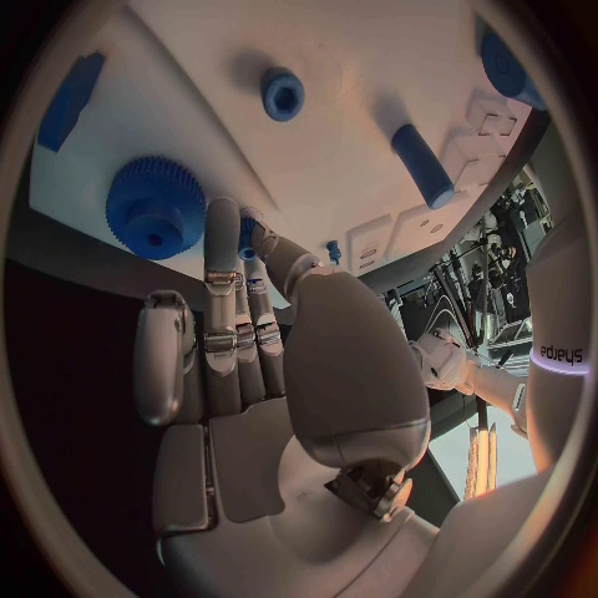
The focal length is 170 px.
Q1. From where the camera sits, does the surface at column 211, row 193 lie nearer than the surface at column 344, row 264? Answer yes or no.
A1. yes

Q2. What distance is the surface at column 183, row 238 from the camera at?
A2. 8.8 cm

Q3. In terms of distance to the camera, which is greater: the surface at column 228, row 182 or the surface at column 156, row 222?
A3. the surface at column 228, row 182

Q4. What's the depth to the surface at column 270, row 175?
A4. 7.7 cm

